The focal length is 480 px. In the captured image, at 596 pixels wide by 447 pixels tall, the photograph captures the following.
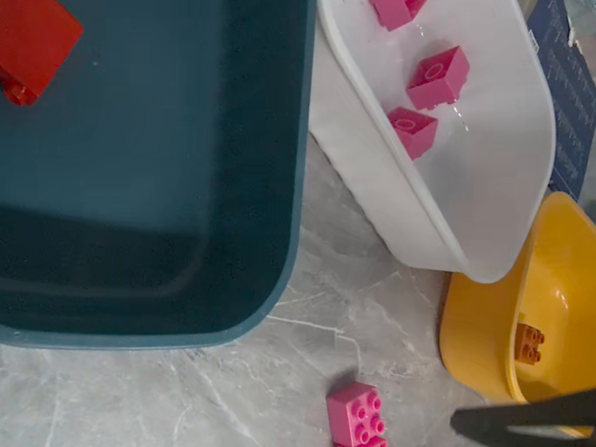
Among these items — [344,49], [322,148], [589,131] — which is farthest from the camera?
[589,131]

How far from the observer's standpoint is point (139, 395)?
234 mm

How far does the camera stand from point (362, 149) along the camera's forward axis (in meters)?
0.300

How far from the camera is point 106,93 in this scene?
0.759ft

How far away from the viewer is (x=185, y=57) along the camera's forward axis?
26.3cm

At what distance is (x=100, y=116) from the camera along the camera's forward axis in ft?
0.749

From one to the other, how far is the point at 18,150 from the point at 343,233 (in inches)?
8.43

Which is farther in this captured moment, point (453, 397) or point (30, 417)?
point (453, 397)

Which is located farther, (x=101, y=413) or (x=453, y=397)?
(x=453, y=397)

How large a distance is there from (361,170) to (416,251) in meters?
0.073

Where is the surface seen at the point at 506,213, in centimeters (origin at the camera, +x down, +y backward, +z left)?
(-0.4, -39.1, -15.2)

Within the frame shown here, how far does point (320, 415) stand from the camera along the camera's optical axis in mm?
321

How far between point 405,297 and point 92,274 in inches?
9.91

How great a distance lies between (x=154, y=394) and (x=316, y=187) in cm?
16.5

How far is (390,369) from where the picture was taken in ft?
1.221

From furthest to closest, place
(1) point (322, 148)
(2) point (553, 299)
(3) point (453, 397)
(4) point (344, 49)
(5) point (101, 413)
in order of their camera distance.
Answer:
(2) point (553, 299) > (3) point (453, 397) > (1) point (322, 148) > (4) point (344, 49) > (5) point (101, 413)

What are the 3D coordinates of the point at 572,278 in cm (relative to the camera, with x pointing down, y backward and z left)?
(5.8, -53.5, -27.4)

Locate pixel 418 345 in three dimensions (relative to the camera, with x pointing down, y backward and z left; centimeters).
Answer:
(9.4, -39.7, -9.4)

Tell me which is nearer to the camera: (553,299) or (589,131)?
(553,299)

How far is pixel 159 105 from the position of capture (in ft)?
0.820

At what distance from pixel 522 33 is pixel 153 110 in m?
0.273

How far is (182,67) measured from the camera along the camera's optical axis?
261 millimetres

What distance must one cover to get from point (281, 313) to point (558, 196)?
0.247 meters
